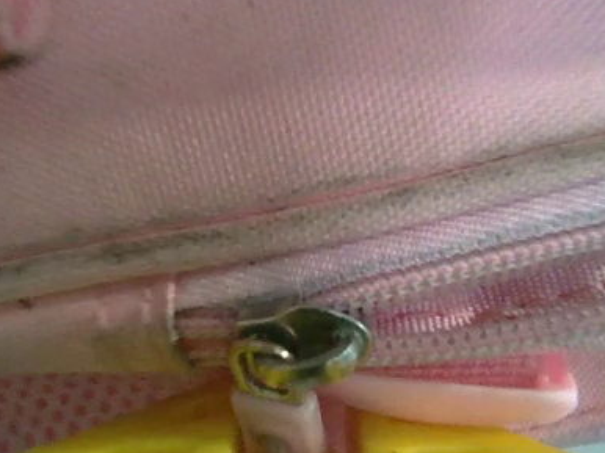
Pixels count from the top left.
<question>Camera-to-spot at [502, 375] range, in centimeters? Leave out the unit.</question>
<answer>7.3</answer>
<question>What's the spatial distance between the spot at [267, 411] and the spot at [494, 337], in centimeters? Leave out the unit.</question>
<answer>2.7</answer>
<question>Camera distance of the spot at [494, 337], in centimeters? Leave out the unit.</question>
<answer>7.0</answer>
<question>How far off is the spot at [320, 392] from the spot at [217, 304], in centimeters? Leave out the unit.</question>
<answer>1.7</answer>
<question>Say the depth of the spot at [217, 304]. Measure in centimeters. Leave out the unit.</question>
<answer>6.9</answer>
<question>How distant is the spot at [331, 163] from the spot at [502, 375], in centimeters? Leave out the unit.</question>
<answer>3.2</answer>
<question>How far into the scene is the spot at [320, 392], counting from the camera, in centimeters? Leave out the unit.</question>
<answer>7.4</answer>
